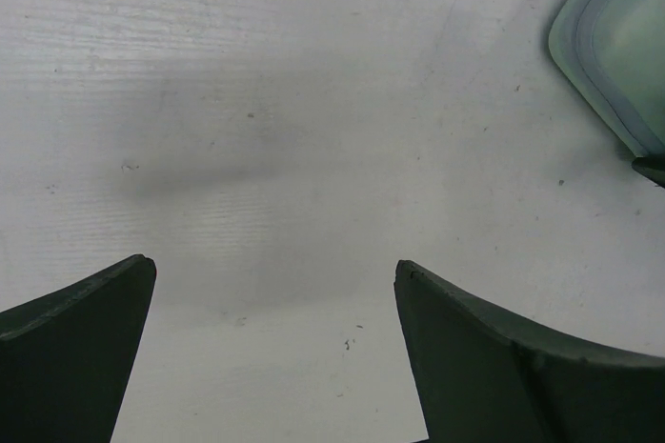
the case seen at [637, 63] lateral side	Right.
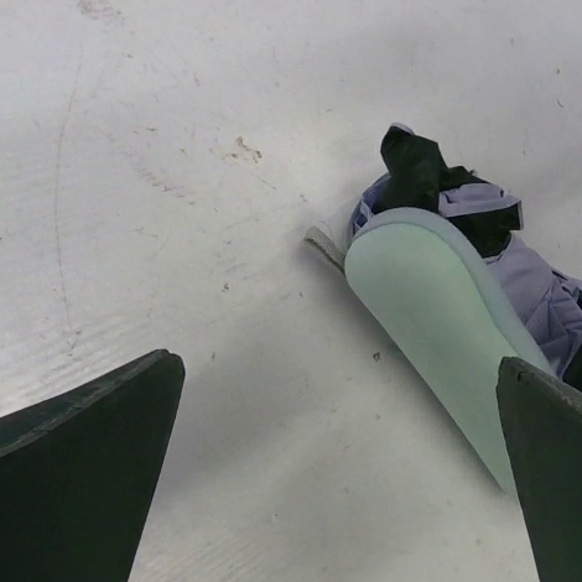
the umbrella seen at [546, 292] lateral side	Right.
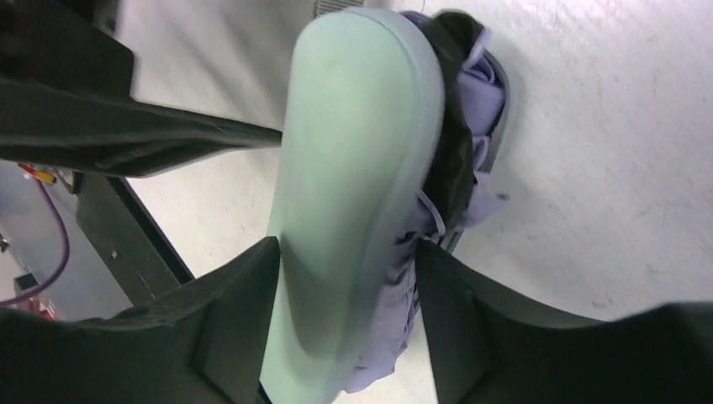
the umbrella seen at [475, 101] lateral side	Right.
